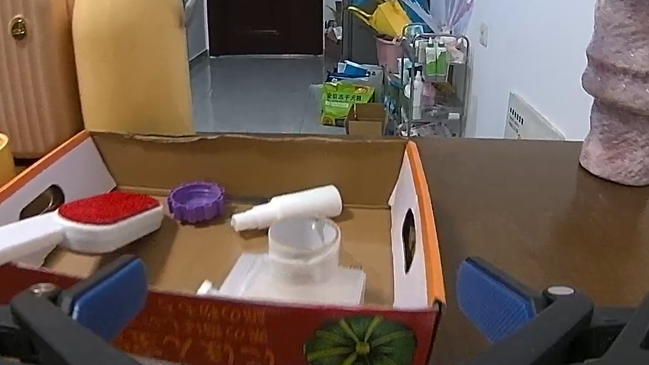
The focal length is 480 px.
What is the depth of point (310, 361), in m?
0.24
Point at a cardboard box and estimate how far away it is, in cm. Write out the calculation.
Location: (368, 120)
Edge pixels: (346, 120), (386, 120)
Apparent span = 386 − 346 = 40 px
True span ≈ 18.9 cm
Depth = focal length × true span / apparent span = 480 × 18.9 / 40 = 226.8 cm
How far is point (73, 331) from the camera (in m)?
0.07
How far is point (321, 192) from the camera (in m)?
0.42
